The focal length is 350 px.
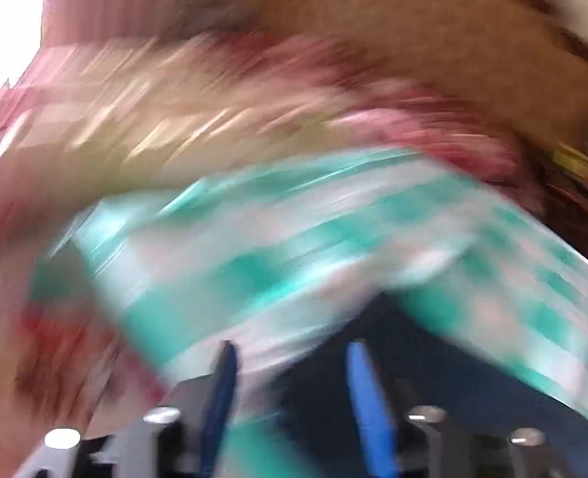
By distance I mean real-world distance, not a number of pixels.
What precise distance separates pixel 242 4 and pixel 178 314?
2.338 m

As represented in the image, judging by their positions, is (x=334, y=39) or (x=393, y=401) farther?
(x=334, y=39)

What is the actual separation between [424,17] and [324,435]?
1676mm

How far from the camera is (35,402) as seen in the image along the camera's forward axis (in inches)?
9.49

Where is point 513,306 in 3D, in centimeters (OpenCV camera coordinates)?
(24.0, 6.9, 31.6)

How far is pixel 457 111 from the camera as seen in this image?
1.084 meters

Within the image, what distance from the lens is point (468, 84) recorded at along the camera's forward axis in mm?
1262

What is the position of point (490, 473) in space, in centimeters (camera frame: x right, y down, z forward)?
(4.7, 5.4, 5.7)

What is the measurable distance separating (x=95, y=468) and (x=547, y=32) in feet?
5.394

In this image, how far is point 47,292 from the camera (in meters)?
0.320

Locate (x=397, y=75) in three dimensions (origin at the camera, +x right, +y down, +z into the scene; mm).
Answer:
(435, -701, 1307)

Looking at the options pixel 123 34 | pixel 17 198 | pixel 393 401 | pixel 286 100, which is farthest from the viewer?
pixel 123 34

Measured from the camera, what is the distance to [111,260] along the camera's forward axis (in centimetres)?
24.8

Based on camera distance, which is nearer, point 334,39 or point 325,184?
point 325,184

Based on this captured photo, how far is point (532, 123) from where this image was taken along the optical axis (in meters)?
1.122

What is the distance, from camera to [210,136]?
18.96 inches

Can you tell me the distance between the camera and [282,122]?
0.564m

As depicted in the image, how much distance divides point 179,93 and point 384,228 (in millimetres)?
577

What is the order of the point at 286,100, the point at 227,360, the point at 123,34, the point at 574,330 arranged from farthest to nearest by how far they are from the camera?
the point at 123,34 → the point at 286,100 → the point at 574,330 → the point at 227,360

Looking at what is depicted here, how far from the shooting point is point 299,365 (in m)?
0.209

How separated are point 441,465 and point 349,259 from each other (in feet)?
0.839

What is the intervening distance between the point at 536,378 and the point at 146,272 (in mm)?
349

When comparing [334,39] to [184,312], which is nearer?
[184,312]
